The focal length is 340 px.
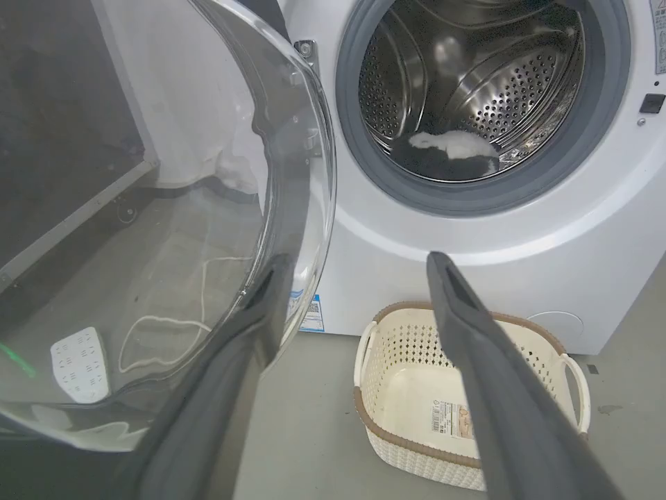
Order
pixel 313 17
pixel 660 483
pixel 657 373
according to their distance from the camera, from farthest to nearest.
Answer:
1. pixel 657 373
2. pixel 660 483
3. pixel 313 17

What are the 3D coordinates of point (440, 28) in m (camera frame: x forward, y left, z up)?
(0.653, -0.215, 0.448)

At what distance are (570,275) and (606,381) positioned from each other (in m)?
0.26

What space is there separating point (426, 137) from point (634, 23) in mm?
331

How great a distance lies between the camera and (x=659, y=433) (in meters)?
0.50

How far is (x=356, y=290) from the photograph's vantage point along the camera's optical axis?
0.60 m

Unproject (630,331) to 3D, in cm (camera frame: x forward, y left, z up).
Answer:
(65.1, -62.4, -17.4)

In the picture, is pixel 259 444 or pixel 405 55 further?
pixel 405 55

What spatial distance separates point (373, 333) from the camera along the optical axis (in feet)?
1.81

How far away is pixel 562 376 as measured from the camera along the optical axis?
45.9 cm

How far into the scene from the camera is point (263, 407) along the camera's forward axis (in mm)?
623

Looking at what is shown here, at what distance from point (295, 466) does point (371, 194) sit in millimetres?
438

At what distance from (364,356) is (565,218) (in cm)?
35.8

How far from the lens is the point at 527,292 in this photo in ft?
1.73

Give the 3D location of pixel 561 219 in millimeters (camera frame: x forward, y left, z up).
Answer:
(455, -326, 43)

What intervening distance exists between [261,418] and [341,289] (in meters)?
0.26

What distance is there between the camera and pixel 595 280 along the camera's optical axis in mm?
485

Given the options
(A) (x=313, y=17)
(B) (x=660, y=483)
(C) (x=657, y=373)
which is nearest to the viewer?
(A) (x=313, y=17)

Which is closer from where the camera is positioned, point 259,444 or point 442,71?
point 259,444

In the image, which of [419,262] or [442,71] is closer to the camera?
[419,262]

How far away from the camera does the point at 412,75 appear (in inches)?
28.26

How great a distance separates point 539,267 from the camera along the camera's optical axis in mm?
492

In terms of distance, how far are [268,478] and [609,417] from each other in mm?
573
